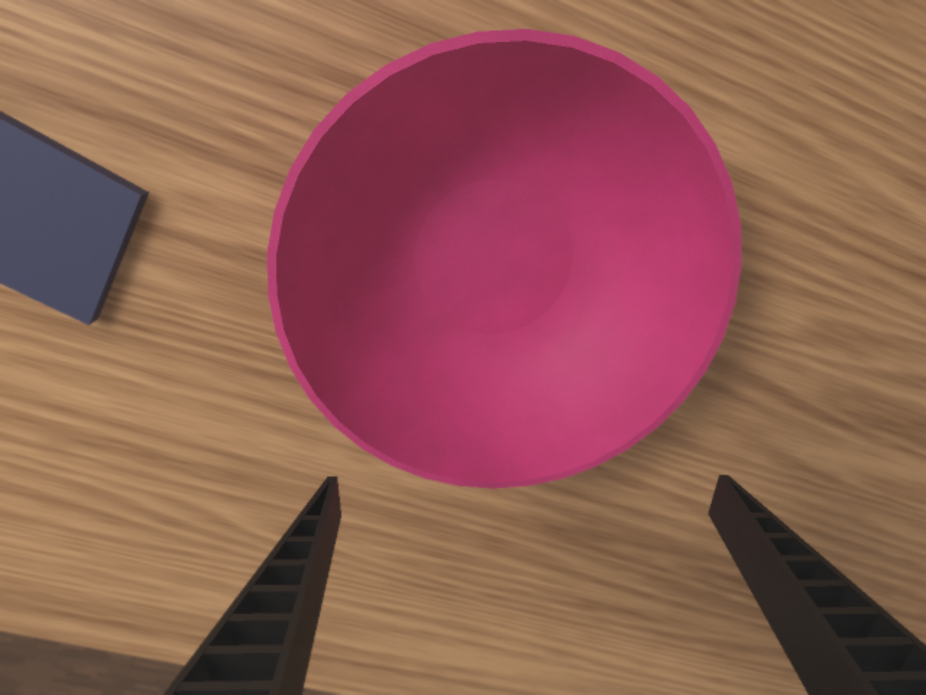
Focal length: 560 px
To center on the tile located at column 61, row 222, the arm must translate left.
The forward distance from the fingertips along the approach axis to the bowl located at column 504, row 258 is 0.110 m.
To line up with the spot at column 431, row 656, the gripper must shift left.
